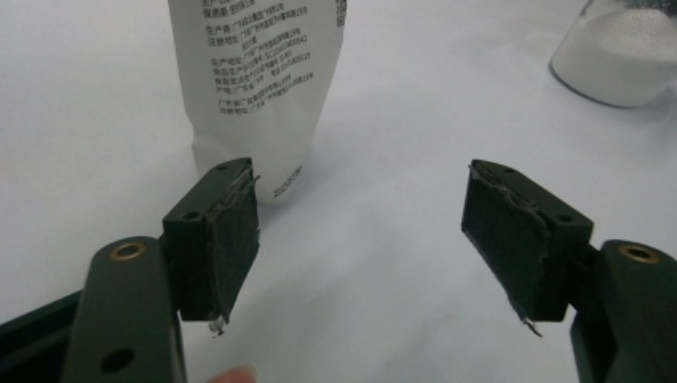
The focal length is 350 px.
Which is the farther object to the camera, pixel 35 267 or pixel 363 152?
pixel 363 152

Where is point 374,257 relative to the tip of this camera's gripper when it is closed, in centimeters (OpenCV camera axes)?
(1.0, 3.2, 3.8)

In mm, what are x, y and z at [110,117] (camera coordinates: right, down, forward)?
(-119, -39, 180)

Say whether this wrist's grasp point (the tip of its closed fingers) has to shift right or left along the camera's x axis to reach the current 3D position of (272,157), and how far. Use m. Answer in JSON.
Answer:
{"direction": "left", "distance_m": 0.031}

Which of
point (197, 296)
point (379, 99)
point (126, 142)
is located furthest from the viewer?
point (379, 99)

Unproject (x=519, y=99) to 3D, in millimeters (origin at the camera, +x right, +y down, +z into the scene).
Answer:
(130, -66, 248)

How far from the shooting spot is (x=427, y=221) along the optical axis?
163 mm

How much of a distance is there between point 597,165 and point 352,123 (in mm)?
153

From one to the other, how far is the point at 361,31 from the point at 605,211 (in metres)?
0.215

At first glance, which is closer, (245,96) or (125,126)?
(245,96)

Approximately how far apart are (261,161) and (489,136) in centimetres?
14.9

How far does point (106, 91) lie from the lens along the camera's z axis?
0.632 feet

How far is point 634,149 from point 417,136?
15.1cm

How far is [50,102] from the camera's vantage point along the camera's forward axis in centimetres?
18.1

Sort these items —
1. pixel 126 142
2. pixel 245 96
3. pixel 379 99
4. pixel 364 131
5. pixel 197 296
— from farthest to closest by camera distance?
pixel 379 99
pixel 364 131
pixel 126 142
pixel 245 96
pixel 197 296

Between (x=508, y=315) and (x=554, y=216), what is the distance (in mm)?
79

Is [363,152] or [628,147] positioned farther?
[628,147]

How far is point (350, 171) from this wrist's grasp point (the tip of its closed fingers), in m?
0.070

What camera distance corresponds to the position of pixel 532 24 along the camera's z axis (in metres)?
0.346

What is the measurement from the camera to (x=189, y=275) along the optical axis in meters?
0.074

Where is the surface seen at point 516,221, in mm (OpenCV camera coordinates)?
(43, 7, 83)

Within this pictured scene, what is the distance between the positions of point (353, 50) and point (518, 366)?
0.225 m

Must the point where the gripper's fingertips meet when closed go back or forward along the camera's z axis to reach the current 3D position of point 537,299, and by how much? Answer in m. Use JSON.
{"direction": "back", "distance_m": 0.030}

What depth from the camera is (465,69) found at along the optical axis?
10.50 inches

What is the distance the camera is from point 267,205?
155mm

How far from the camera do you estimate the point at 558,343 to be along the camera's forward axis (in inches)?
5.20

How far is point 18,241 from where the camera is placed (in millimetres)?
128
